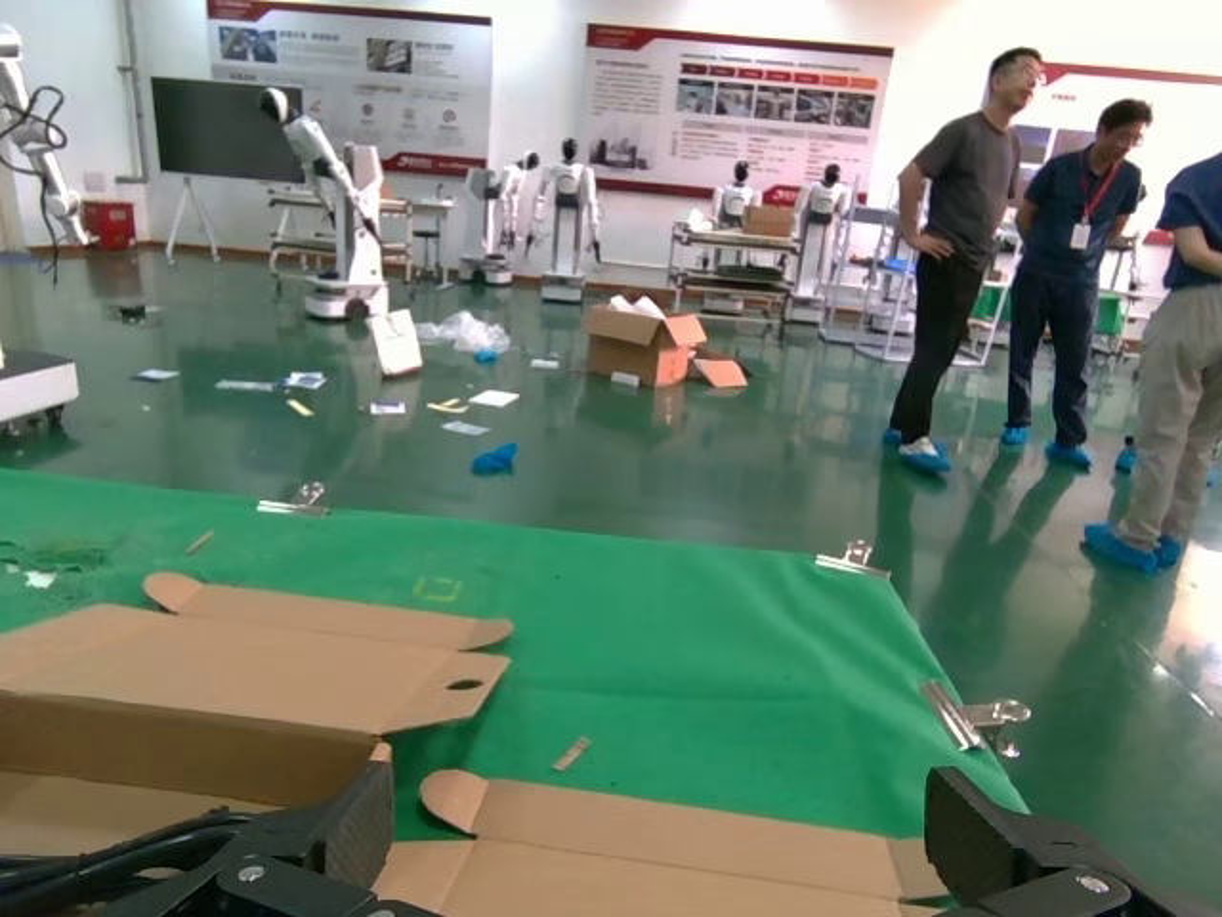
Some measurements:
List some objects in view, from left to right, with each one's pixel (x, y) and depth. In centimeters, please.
white humanoid robot: [31, 384], 271.6 cm
red box: [113, 224], 645.4 cm
open cardboard box: [117, 725], 41.9 cm
black display screen: [210, 128], 624.9 cm
metal binder clip: [304, 501], 82.1 cm
white humanoid robot: [356, 289], 535.4 cm
wall poster: [415, 86], 612.7 cm
clear plastic bag: [466, 333], 500.5 cm
white humanoid robot: [491, 226], 636.5 cm
open cardboard box: [535, 851], 40.7 cm
white humanoid robot: [569, 184], 619.0 cm
open cardboard box: [657, 352], 427.3 cm
wall poster: [667, 111], 593.0 cm
white humanoid robot: [730, 203], 600.5 cm
white humanoid robot: [823, 203], 573.8 cm
metal binder clip: [970, 726], 53.9 cm
blue shoe cover: [1077, 457], 352.9 cm
blue shoe cover: [1100, 539], 269.6 cm

